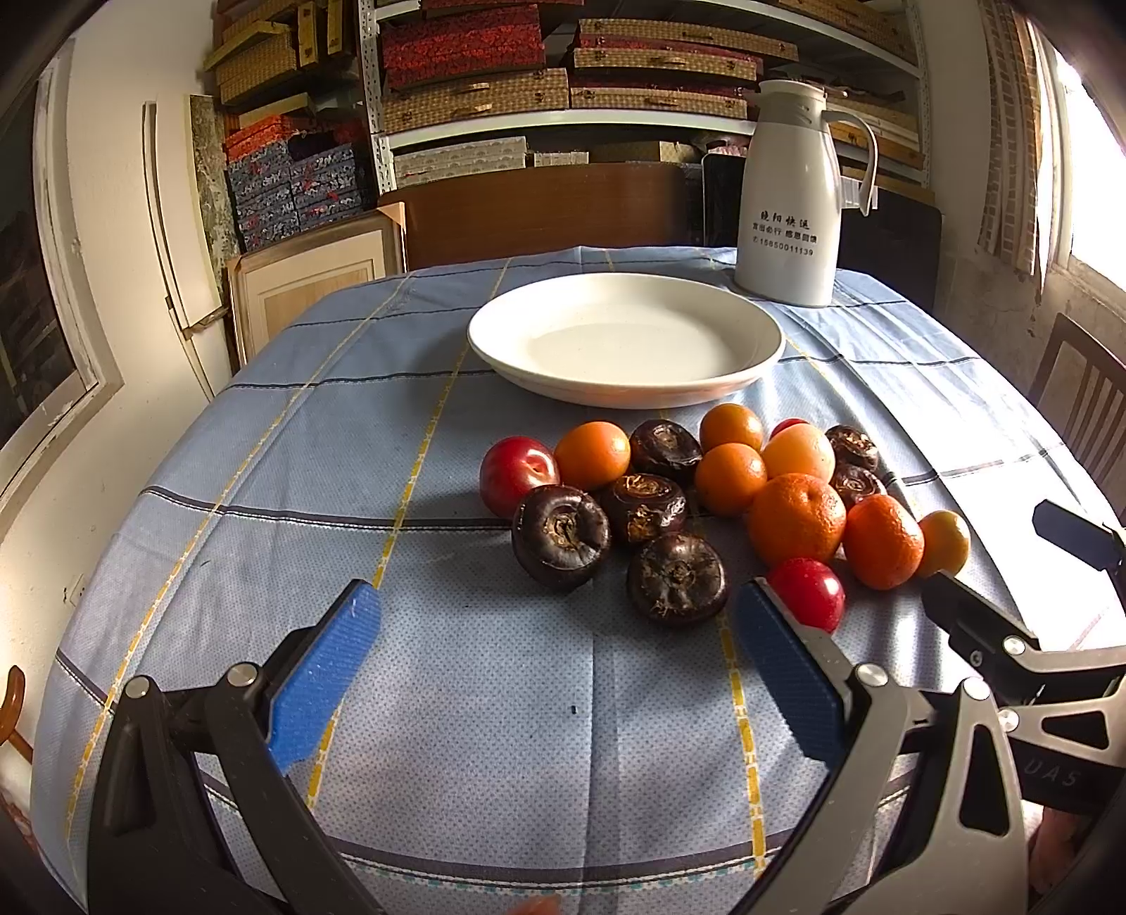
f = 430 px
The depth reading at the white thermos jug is 39 centimetres.
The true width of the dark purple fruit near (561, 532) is 4 centimetres.
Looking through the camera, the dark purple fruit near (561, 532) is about 18 centimetres away.
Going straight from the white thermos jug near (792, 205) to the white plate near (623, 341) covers 30 centimetres.
